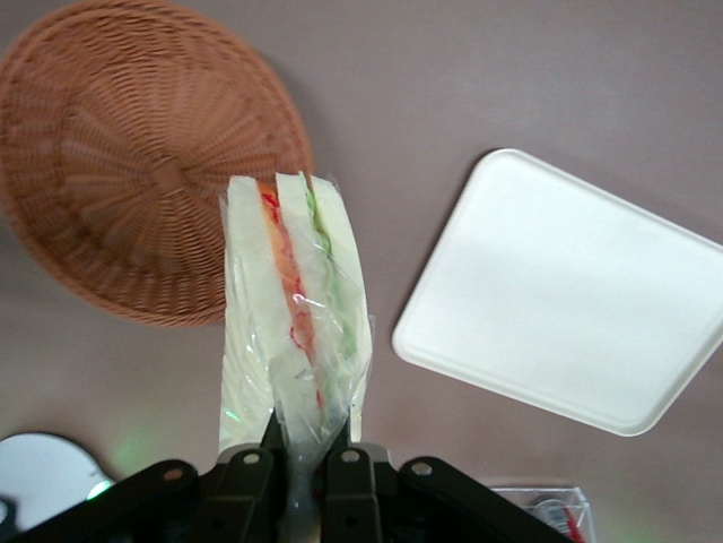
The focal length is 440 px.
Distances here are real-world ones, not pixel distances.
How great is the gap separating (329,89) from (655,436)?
615 mm

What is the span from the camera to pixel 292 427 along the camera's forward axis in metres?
0.130

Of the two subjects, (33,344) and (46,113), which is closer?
(46,113)

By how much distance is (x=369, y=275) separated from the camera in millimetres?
499

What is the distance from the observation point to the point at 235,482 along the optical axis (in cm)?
10.5

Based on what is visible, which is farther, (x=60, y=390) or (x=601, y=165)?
(x=60, y=390)

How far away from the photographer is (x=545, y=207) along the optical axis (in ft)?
1.554

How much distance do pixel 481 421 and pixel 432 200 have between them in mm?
304

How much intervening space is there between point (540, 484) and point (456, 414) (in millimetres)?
181

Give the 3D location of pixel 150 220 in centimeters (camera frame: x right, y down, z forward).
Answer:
(-22.2, -5.9, 45.4)

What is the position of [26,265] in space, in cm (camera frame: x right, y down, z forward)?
(-37.4, -1.3, 48.1)

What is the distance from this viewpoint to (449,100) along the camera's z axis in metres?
0.433

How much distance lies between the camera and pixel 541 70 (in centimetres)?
42.6

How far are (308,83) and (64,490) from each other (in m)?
0.565

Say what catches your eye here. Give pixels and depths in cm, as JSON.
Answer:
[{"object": "basket", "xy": [136, 157], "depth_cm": 43.2}, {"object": "tray", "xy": [571, 291], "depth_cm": 51.2}, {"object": "sandwich", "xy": [292, 328], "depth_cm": 14.1}]

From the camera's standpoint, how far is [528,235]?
19.08 inches

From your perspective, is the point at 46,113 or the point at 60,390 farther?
the point at 60,390

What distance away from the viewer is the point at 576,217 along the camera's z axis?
47.9 cm
